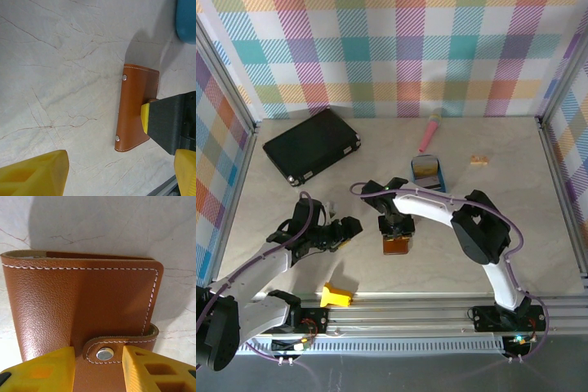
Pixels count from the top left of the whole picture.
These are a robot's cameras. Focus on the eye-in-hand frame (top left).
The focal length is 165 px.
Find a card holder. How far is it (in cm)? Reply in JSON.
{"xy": [136, 106], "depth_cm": 20.5}
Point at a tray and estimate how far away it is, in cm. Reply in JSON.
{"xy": [191, 16], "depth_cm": 25.0}
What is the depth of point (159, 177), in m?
0.330
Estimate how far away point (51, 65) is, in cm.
13.5
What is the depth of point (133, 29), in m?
0.204
